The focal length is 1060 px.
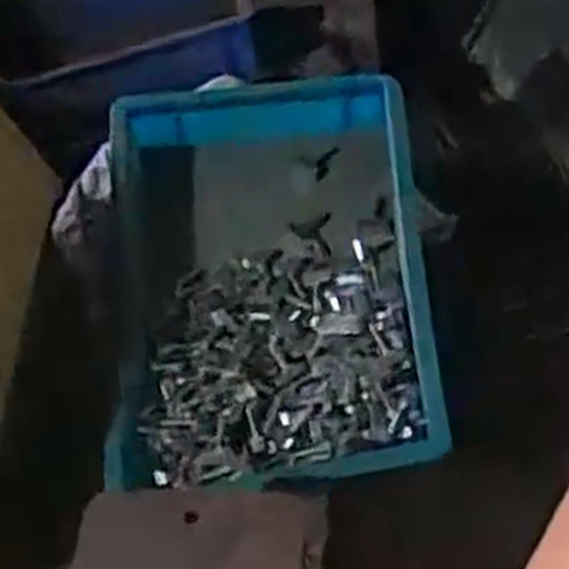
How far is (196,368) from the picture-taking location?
84.2cm

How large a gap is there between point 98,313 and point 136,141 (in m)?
0.157

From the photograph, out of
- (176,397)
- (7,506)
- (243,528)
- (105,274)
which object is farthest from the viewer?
(105,274)

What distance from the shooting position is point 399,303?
839 mm

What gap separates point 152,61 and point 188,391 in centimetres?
40.0

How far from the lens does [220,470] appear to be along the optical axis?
2.576ft

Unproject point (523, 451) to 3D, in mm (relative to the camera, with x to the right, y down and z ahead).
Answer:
(165, 116, 740)

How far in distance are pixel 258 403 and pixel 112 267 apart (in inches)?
7.95

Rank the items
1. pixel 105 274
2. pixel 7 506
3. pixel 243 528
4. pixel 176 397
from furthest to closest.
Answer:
pixel 105 274 > pixel 176 397 > pixel 7 506 > pixel 243 528

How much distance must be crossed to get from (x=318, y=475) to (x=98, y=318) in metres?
0.283

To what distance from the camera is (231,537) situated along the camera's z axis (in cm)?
60.4

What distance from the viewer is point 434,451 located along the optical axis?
739 millimetres

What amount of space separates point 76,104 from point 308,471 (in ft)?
1.694

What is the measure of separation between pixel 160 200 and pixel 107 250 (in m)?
0.064

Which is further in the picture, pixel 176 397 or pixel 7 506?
pixel 176 397

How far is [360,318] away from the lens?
2.750 ft

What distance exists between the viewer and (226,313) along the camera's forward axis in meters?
0.881

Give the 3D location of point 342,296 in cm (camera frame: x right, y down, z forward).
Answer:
(4.7, 1.0, 85.9)

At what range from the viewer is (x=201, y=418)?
81.0 cm

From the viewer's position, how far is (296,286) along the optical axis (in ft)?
2.903

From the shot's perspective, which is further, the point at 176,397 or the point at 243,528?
the point at 176,397

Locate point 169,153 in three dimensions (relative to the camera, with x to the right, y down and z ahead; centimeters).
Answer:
(-10.3, -11.7, 95.3)

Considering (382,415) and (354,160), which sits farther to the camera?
(354,160)
